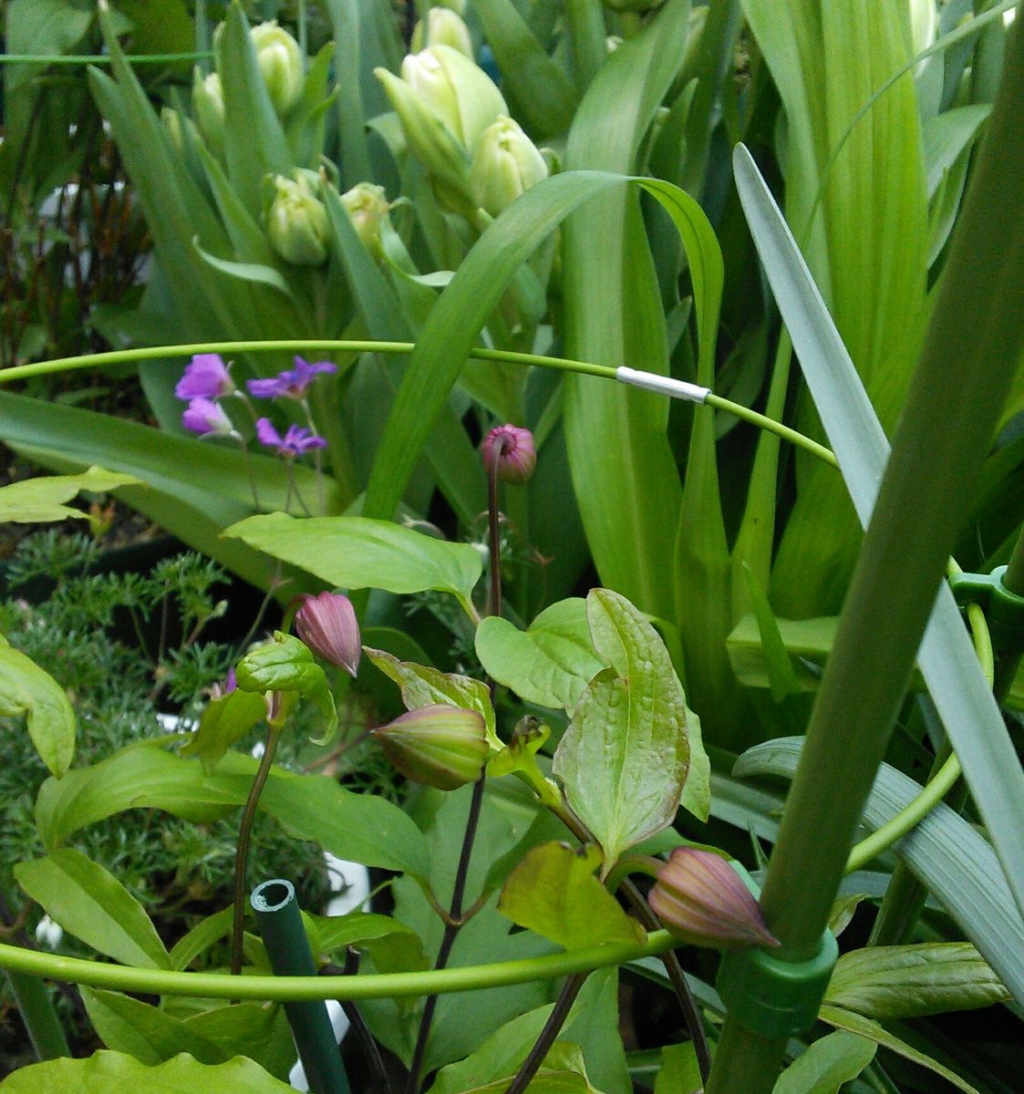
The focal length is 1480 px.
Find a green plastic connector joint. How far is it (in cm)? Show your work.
Pixel: (776, 988)
Endpoints: (722, 999), (831, 977)
Apparent span = √((831 − 722)² + (999 − 977)²) = 111 px
Physical span ≈ 2.4 cm
Distance from the camera = focal length × physical span ÷ apparent span = 1480 × 2.4 ÷ 111 = 32.0 cm
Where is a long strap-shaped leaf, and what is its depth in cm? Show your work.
Pixel: (485, 295)
Endpoints: (363, 509), (668, 184)
Apparent span = √((668 − 363)² + (509 − 184)²) = 446 px
Physical span ≈ 18.0 cm
Distance from the camera = focal length × physical span ÷ apparent span = 1480 × 18.0 ÷ 446 = 59.7 cm
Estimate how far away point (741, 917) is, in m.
0.31
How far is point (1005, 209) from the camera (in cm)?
26.3
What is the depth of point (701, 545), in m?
0.70
